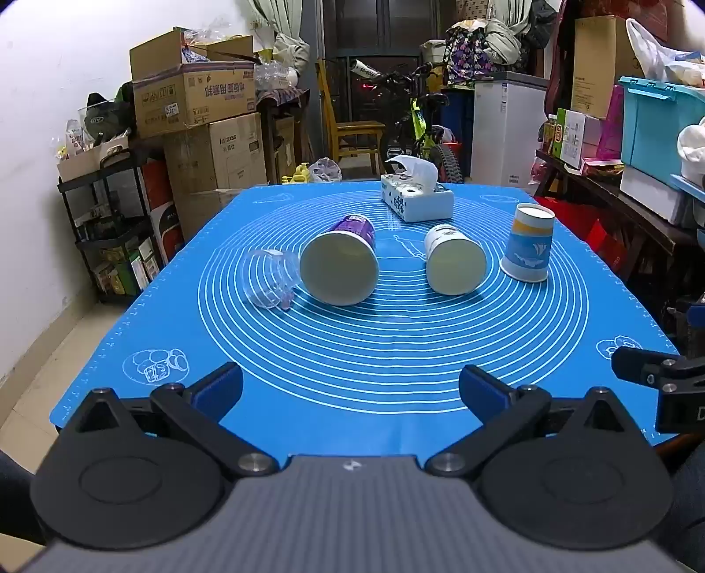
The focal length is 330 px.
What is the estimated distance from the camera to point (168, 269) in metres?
0.436

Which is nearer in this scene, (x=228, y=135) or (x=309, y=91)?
(x=228, y=135)

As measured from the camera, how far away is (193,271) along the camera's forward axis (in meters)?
0.425

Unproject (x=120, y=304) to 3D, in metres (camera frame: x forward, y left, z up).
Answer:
(1.137, 0.981, -0.069)

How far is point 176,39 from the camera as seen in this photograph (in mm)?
697

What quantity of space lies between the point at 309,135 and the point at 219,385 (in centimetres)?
233.3

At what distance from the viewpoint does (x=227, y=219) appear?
0.588 m

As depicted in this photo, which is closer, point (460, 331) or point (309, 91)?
point (460, 331)

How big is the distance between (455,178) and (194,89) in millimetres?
886

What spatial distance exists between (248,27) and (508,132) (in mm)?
1784

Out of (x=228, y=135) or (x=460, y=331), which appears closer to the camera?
(x=460, y=331)

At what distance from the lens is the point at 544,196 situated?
1.234m

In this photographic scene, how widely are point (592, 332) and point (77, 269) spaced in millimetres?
1614

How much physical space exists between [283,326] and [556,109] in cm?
147.2

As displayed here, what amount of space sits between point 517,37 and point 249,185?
6.196ft

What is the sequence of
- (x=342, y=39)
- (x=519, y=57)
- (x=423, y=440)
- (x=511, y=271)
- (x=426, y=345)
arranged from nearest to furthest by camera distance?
(x=423, y=440), (x=426, y=345), (x=511, y=271), (x=519, y=57), (x=342, y=39)

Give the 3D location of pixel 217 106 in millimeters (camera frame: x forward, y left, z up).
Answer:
(976, 487, 649)

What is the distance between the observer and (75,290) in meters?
1.024

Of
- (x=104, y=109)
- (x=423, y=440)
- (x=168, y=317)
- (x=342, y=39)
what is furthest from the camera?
(x=342, y=39)

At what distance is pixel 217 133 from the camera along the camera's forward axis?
1008 mm

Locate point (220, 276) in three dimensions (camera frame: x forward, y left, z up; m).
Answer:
(0.410, 0.176, 0.015)

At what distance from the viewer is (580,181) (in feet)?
2.957

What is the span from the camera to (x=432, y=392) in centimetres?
24.8
